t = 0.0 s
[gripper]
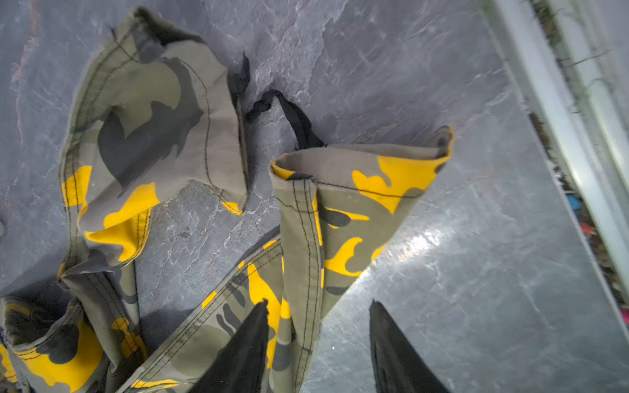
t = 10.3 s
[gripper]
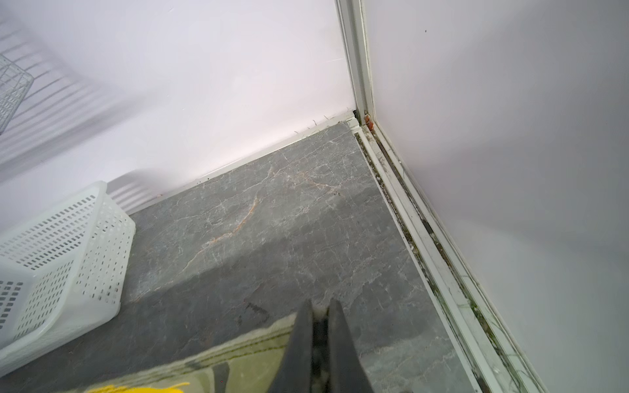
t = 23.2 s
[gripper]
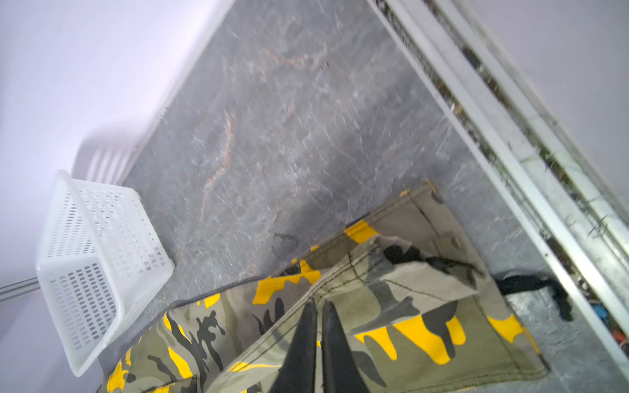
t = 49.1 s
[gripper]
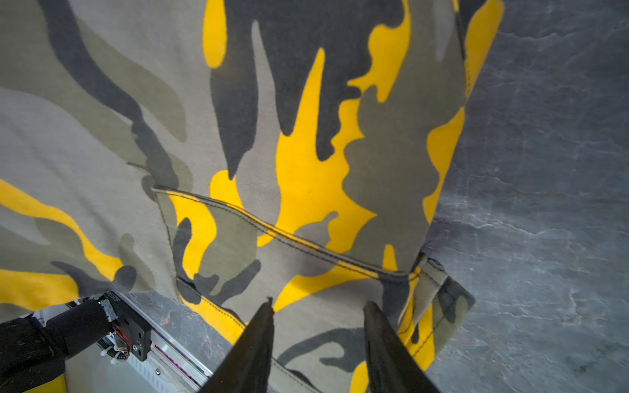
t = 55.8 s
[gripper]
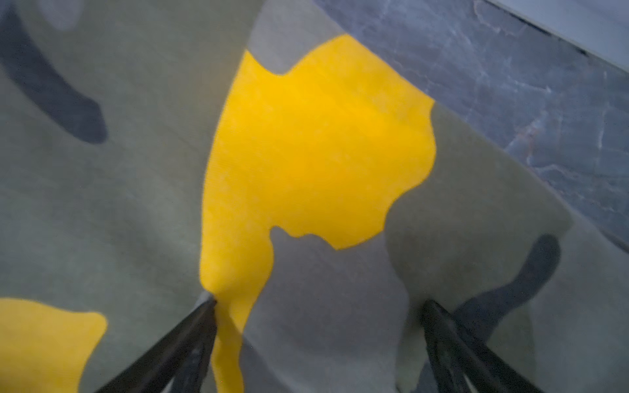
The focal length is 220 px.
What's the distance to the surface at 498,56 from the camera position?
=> ~117 mm
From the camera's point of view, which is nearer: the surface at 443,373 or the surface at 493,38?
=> The surface at 443,373
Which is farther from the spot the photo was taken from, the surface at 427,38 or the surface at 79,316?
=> The surface at 427,38
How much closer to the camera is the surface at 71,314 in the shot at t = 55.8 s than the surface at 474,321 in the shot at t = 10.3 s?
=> 184 mm
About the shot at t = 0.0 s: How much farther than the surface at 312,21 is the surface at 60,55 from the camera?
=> ~48 mm
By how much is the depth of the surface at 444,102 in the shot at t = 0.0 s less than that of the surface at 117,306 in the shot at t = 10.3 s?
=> 255 mm
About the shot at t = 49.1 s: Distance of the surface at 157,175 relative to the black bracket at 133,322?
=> ~346 mm
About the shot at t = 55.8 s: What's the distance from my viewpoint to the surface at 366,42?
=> ~115 mm
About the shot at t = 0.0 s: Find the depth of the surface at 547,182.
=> ~131 mm
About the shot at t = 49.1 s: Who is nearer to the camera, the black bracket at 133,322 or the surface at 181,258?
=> The surface at 181,258
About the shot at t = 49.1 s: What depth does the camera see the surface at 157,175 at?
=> ~132 mm
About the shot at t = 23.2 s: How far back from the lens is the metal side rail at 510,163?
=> ~200 mm
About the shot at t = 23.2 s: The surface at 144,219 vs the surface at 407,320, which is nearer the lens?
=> The surface at 407,320
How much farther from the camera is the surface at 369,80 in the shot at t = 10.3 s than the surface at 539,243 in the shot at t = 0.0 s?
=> 284 mm
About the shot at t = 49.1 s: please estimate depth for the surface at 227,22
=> ~81 mm
